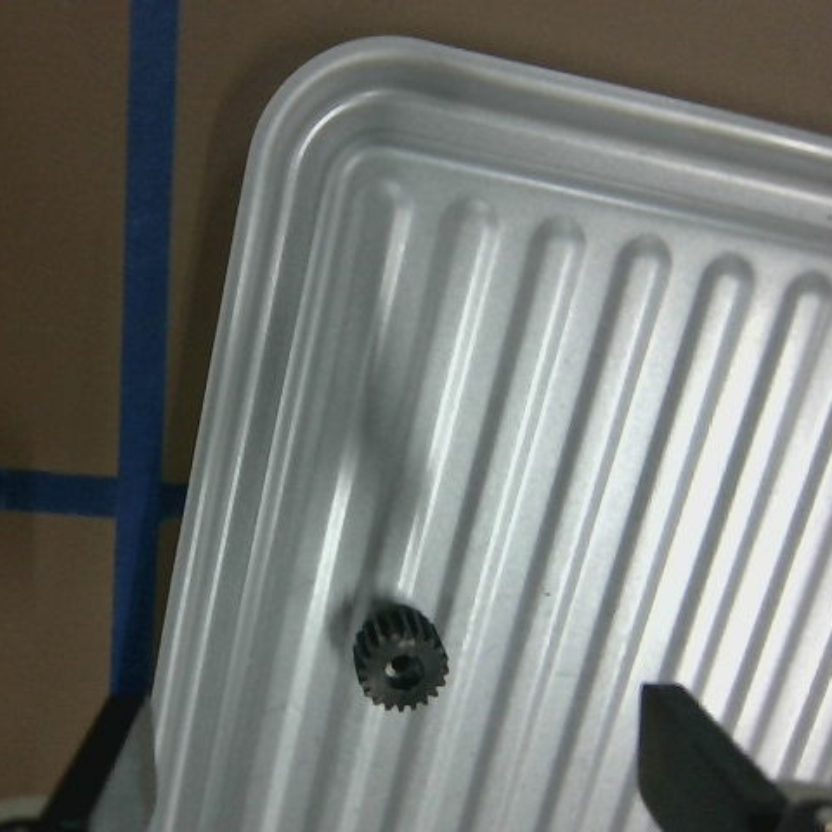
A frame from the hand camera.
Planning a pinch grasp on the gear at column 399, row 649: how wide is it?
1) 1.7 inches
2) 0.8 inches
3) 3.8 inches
2)
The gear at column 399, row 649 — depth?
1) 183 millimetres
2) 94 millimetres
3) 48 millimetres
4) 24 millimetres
1)
